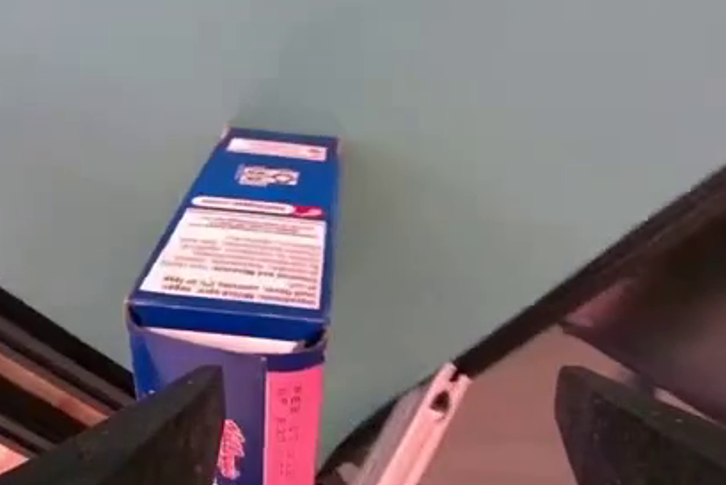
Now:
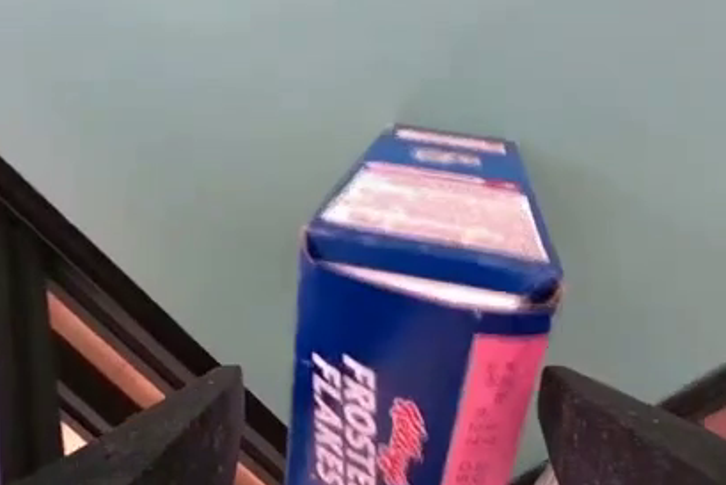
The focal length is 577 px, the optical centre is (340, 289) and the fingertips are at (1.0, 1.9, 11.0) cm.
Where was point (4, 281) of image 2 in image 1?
out of view
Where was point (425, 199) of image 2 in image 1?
[234, 246]
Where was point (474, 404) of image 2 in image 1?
[276, 416]
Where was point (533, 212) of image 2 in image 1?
[326, 243]
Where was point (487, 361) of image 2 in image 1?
[278, 388]
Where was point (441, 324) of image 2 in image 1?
[240, 366]
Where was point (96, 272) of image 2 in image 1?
out of view
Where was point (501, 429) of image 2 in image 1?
[300, 429]
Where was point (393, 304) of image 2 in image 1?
[204, 353]
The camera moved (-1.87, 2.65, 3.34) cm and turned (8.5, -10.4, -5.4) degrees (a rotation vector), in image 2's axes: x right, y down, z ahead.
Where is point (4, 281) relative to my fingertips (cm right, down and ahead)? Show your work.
Match in image 1: out of view, so can't triangulate
Depth by eye ≈ 21.0 cm
Right of the camera = (x - centre x) × depth / focal length = (4 - 340) × 21.0 / 577 = -12.2 cm
Down from the camera = (y - centre y) × depth / focal length = (281 - 289) × 21.0 / 577 = -0.3 cm
From the fingertips = (right, down, depth) - fingertips = (-12.2, -0.3, 21.0) - (1.0, 1.9, 11.0) = (-13.2, -2.2, 10.0) cm
Between the fingers? no
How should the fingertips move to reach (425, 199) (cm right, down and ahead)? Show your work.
Match in image 1: (234, 246)
Lens distortion: small
Corrected for the turn = (234, 246) rotated by (-8.5, 10.4, 5.4) degrees = (340, 327)
Disparity in y = 327 - 199 = 128 px
Pixels from centre = 327 - 289 = 38 px
Depth = (focal length × move down - pixels from centre × move ahead) / disparity = (577 × 2.65 - 38 × 3.34) / 128 = (1529.05 - 126.92) / 128 = 1402.13 / 128 = 11.0 cm
Right of the camera = (x - centre x) × depth / focal length = (425 - 340) × 11.0 / 577 = 1.6 cm
Down from the camera = (y - centre y) × depth / focal length = (199 - 289) × 11.0 / 577 = -1.7 cm
From the fingertips = (right, down, depth) - fingertips = (1.6, -1.7, 11.0) - (1.0, 1.9, 11.0) = (0.6, -3.6, 0.0) cm
Between the fingers? no
